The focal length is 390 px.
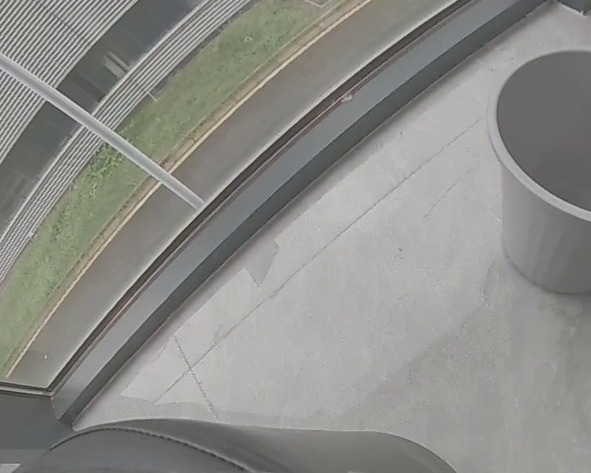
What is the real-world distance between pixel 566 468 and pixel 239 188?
0.682 meters

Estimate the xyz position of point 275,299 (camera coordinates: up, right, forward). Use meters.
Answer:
(-0.104, -0.034, 0.660)

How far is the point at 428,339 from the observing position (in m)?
0.530

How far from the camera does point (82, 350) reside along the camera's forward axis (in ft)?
2.421

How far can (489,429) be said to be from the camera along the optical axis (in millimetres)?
442

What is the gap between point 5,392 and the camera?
64.2cm

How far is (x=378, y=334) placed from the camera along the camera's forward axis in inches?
22.14

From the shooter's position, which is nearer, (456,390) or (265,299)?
(456,390)

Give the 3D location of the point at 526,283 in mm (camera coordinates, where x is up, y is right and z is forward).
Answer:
(-48, 326, 513)

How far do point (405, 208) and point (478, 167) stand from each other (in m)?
0.137

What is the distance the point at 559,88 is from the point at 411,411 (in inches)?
17.68

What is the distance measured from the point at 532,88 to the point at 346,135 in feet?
1.113

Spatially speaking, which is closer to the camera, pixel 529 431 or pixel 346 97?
pixel 529 431

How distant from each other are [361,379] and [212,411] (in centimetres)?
27.0

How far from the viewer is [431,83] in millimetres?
728

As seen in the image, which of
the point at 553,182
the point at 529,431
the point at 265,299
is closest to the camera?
the point at 529,431

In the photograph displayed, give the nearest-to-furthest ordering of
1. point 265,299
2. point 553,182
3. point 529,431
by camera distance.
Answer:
point 529,431
point 553,182
point 265,299

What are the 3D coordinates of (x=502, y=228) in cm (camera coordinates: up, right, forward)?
(2.5, 29.2, 53.7)

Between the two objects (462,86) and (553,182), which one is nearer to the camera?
(553,182)

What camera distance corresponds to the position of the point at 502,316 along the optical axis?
1.658 feet

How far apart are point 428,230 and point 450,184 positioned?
8.8 centimetres

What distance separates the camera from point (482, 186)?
1.983 feet

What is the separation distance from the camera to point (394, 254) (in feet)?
2.002
